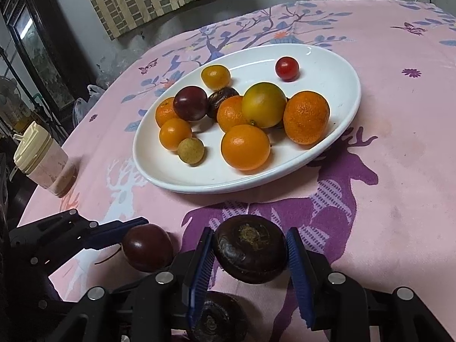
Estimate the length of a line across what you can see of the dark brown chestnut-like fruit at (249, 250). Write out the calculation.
Real size: about 3.5 cm
Edges: (246, 214), (253, 284)
Size in pixels = sqrt((253 - 246)^2 + (284 - 214)^2) = 70 px
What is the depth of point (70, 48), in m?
1.050
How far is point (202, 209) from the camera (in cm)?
19.8
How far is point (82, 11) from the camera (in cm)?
91.0
